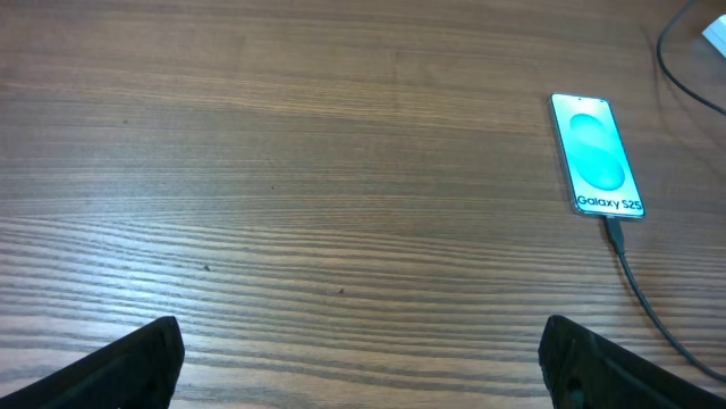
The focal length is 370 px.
- tool tip to the phone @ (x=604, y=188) (mm): 355
